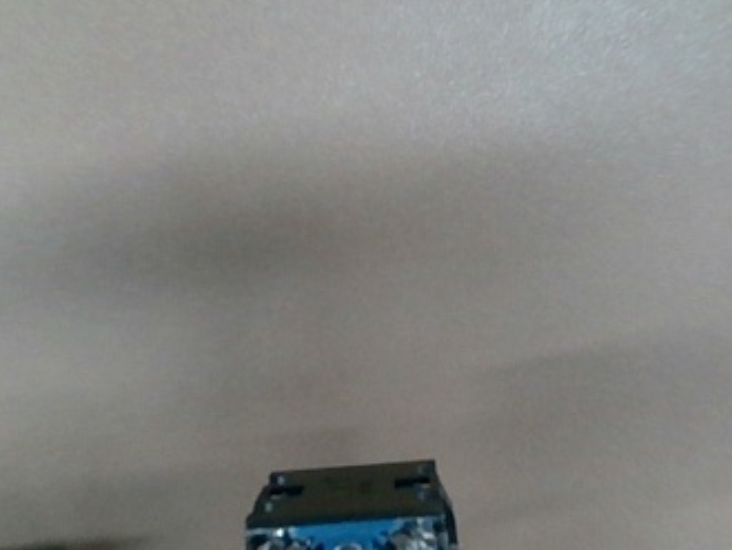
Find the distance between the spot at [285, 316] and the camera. about 21.1 cm
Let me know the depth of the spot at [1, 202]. about 21.2 cm
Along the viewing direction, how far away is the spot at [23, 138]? about 20.8 cm
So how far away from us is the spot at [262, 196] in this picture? about 20.6 cm
